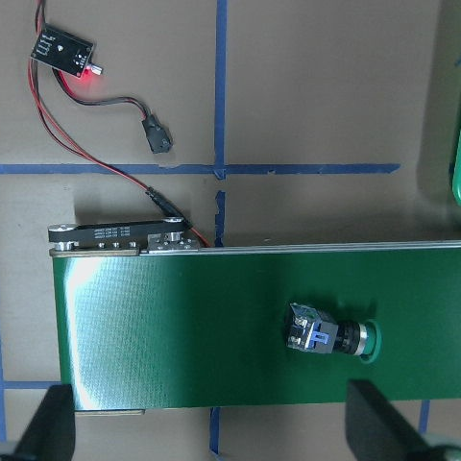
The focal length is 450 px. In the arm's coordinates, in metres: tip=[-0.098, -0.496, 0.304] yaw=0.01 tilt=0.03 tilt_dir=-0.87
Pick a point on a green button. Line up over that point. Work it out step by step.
Green button: at (329, 337)
Where the gripper would land: (182, 260)
Gap right in the image ≈ 0.128 m
Gap up in the image ≈ -0.069 m
Image right, in the arm's axes = (cos(yaw), sin(yaw)) = (cos(0.01), sin(0.01)) = (1.000, 0.010)
Image up, in the arm's axes = (-sin(yaw), cos(yaw)) = (-0.010, 1.000)
Move = gap right × image right + gap up × image up = 0.128 × (1.000, 0.010) + (-0.069) × (-0.010, 1.000) = (0.129, -0.068) m
Target = tip + move = (-0.098, -0.496) + (0.129, -0.068) = (0.031, -0.564) m
Distance to move = √(0.129² + (-0.068)²) = 0.146 m
Lined up before moving (within 0.02 m)? 0.146 ≥ 0.02, so no
